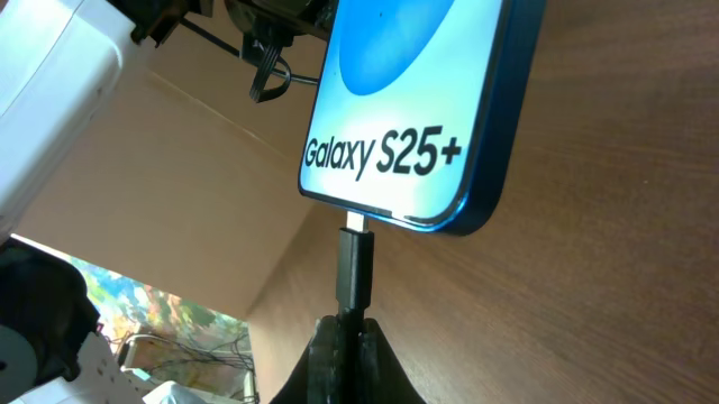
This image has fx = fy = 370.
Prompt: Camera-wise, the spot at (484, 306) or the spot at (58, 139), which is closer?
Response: The spot at (58, 139).

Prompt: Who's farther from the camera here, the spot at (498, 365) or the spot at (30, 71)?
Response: The spot at (498, 365).

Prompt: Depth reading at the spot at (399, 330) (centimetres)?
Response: 44.4 centimetres.

